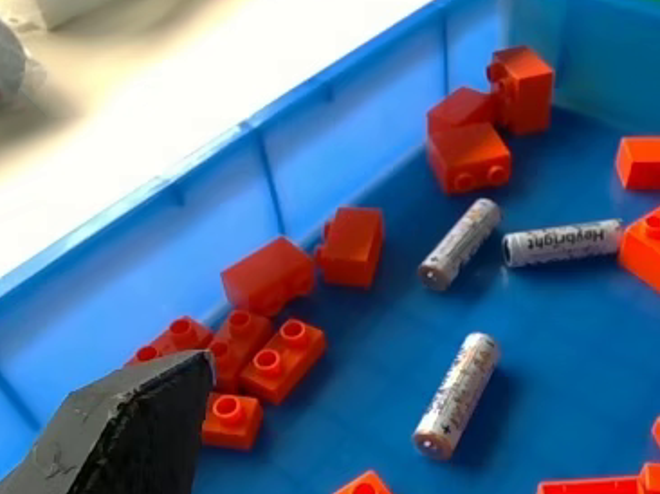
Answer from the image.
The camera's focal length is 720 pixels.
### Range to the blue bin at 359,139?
0.299 m

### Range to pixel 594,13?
0.321 m

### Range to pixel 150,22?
0.459 m

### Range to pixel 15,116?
0.389 m

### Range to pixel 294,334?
0.243 m

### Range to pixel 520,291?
0.261 m

